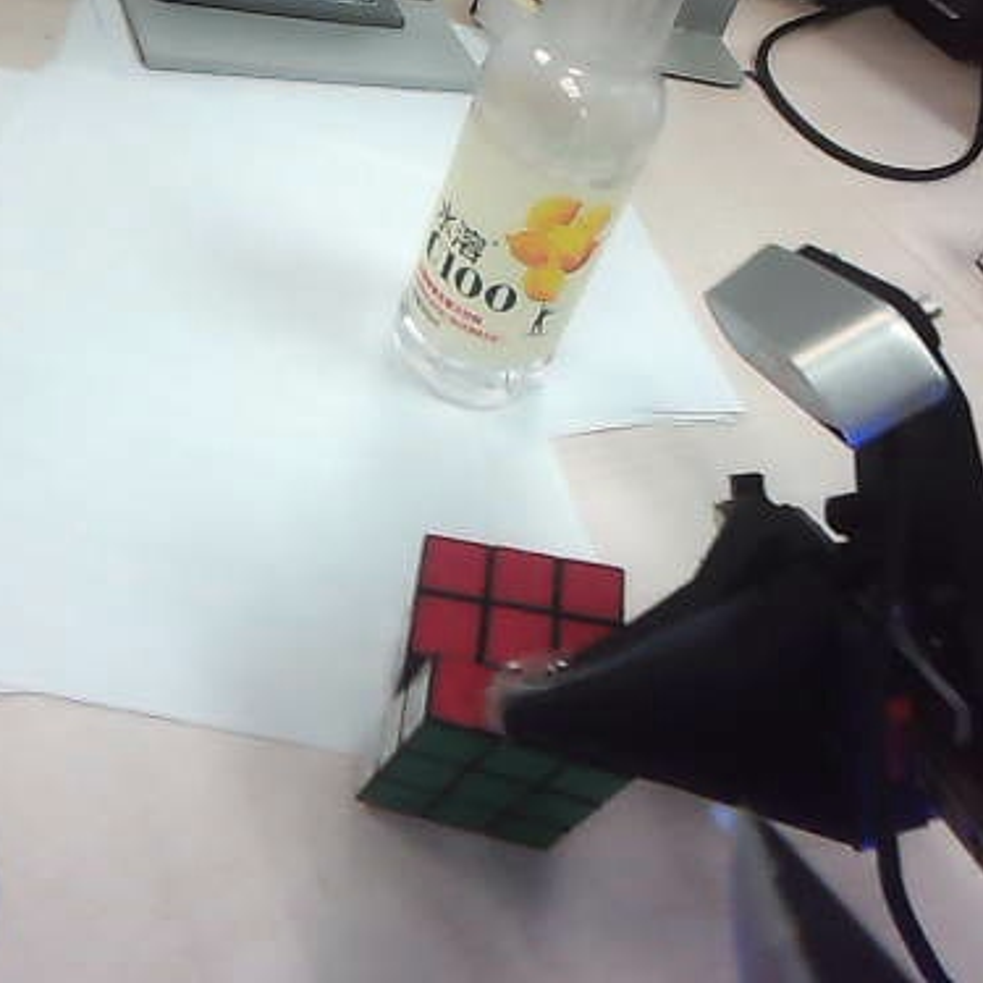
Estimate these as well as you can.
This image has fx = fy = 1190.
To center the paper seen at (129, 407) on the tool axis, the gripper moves 10.7 cm left and 13.1 cm down.
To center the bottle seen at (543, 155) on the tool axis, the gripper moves 3.1 cm right and 4.8 cm down.
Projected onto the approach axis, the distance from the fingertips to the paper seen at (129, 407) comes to 27.8 cm.
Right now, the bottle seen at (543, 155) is 30.4 cm from the gripper tips.
